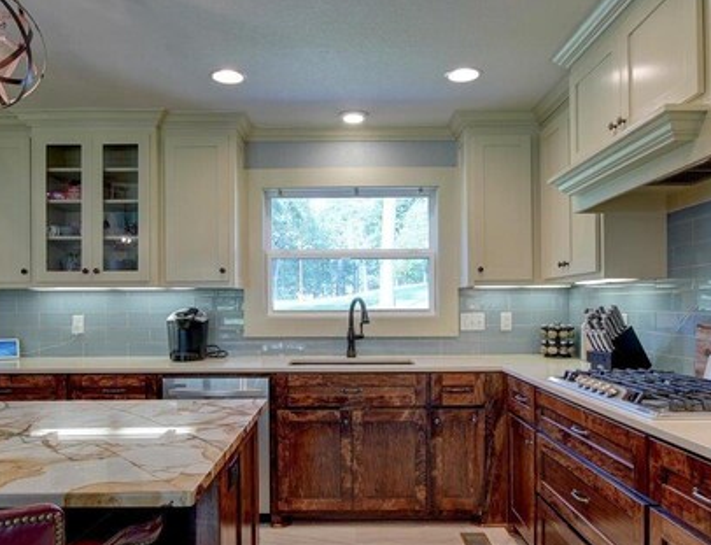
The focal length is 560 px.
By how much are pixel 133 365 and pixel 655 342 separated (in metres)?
2.80

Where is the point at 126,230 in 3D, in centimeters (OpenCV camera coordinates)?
(-142, -25, 345)

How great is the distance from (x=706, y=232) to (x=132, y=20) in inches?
100.0

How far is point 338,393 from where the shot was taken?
3.07 m

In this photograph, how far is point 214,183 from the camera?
3457mm

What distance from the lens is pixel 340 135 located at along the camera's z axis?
3724mm

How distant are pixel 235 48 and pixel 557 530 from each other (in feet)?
8.34

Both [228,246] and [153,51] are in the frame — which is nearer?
[153,51]

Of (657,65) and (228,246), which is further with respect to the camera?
(228,246)

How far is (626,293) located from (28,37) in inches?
113

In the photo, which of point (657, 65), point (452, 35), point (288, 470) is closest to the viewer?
point (657, 65)

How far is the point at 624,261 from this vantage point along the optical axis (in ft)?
8.49

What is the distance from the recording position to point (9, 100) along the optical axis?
1.57 m

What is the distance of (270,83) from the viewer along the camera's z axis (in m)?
3.00

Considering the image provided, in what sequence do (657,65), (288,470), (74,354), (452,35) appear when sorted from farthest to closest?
1. (74,354)
2. (288,470)
3. (452,35)
4. (657,65)

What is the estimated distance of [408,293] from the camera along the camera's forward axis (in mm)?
3776

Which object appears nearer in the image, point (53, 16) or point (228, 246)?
point (53, 16)

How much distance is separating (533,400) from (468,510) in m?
0.87

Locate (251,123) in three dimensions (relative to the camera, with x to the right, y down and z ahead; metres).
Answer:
(-0.67, -0.94, 3.62)

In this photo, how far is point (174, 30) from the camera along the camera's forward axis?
2.45m

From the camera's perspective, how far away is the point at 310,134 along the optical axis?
373 centimetres

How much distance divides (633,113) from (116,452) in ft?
6.87

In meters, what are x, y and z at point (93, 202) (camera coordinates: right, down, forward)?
(-1.59, -0.42, 3.39)
